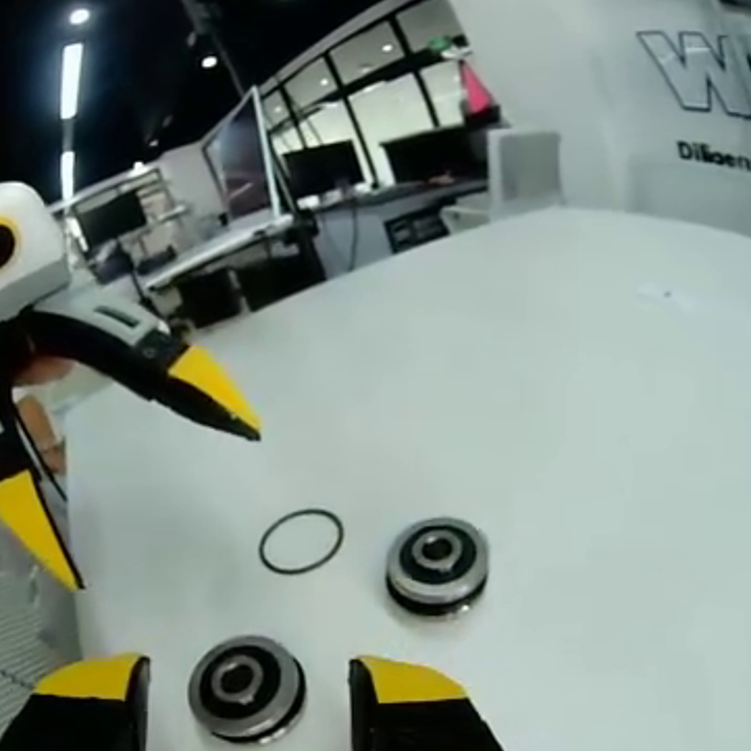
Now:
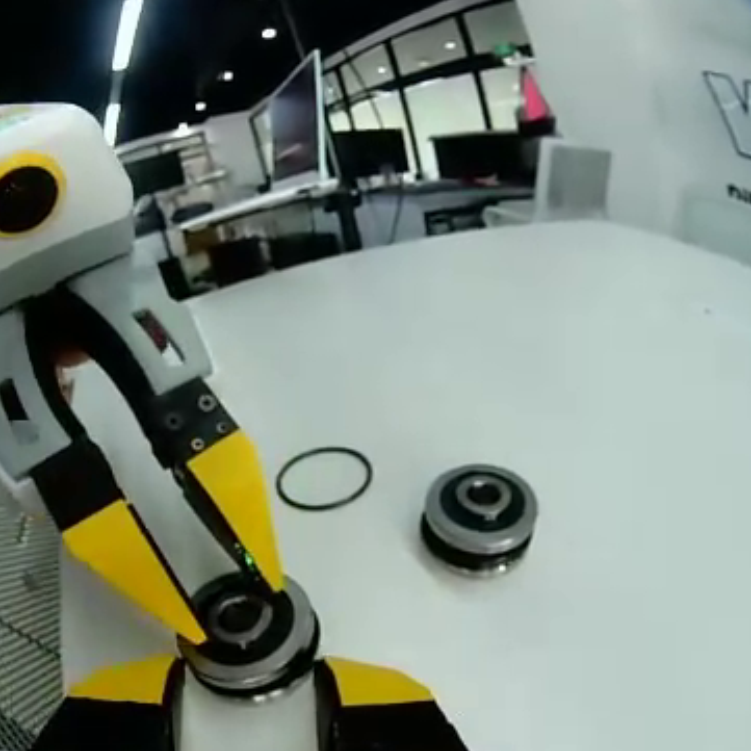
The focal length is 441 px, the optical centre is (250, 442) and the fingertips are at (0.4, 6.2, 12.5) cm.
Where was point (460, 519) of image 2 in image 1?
[418, 575]
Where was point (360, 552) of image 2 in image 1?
[336, 608]
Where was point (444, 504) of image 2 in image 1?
[403, 563]
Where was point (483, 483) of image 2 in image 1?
[436, 538]
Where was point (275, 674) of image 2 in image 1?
[277, 717]
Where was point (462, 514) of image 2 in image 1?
[420, 571]
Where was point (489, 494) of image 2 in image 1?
[442, 548]
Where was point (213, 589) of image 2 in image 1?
[213, 656]
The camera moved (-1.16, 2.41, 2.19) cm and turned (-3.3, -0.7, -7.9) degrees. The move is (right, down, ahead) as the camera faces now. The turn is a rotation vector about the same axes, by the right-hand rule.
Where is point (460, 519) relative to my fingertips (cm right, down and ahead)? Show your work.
Same point in image 1: (418, 575)
Lens distortion: too large to triangulate
Depth by eye ≈ 13.4 cm
Right of the camera ≈ 7.0 cm
Down from the camera ≈ 2.6 cm
From the fingertips = (right, down, depth) − fingertips = (7.0, 2.6, 13.4) − (0.4, 6.2, 12.5) = (6.6, -3.6, 0.9) cm
Is that point where the fingertips would close? no
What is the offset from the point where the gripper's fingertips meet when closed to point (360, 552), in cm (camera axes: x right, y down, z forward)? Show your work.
Same point in image 1: (336, 608)
Lens distortion: small
Corrected for the turn = (336, 608) rotated by (3.3, 0.7, 7.9) degrees = (318, 590)
Parallax in x = 318 − 360 = -42 px
Pixels from centre = 318 − 250 = 68 px
Depth = (focal length × move right − pixels from centre × move ahead) ÷ parallax = (441 × (-1.16) − 68 × 2.19) ÷ (-42) = (-511.56 − 148.92) ÷ (-42) = -660.48 ÷ (-42) = 15.7 cm
Right of the camera ≈ 4.1 cm
Down from the camera ≈ 4.1 cm
From the fingertips = (right, down, depth) − fingertips = (4.1, 4.1, 15.7) − (0.4, 6.2, 12.5) = (3.7, -2.1, 3.2) cm
Is that point where the fingertips would close? no
